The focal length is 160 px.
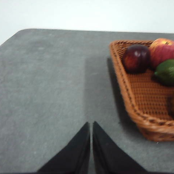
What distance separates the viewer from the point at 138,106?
11.31 inches

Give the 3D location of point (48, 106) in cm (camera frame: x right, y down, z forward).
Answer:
(-6.9, 3.6, 29.7)

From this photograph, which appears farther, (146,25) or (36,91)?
(146,25)

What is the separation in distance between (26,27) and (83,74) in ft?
1.42

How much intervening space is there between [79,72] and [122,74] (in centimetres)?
14.7

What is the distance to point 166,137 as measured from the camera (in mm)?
224

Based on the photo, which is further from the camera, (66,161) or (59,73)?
(59,73)

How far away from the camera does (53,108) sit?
295 millimetres

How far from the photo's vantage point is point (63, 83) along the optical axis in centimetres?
36.1

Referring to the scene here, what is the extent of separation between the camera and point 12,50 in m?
0.51

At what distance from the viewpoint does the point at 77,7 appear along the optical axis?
2.103 ft

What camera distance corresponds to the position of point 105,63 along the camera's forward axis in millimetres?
445

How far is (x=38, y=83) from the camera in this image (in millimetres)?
358

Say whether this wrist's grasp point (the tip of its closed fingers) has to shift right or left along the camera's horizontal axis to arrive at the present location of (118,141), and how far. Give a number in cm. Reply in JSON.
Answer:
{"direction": "right", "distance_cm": 4.1}

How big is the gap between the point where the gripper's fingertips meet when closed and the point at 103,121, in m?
0.15

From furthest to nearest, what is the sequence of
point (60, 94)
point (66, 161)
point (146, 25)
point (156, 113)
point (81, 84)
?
point (146, 25)
point (81, 84)
point (60, 94)
point (156, 113)
point (66, 161)

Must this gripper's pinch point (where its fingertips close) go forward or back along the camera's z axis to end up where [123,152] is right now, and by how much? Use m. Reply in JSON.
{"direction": "back", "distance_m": 0.042}

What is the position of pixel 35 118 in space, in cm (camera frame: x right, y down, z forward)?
(-8.5, 5.2, 27.3)

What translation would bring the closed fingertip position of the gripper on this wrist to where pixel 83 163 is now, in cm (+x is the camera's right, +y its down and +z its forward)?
(-0.6, 1.2, -3.2)

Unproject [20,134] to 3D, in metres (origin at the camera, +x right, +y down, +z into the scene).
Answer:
(-0.098, 0.069, 0.247)

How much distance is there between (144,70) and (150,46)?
0.06m

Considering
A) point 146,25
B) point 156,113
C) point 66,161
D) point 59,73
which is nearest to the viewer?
point 66,161

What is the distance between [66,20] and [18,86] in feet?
1.39

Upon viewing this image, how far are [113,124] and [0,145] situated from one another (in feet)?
0.55

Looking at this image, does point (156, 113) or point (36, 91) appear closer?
point (156, 113)

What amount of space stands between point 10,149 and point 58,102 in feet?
0.37

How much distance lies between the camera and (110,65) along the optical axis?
1.420 ft
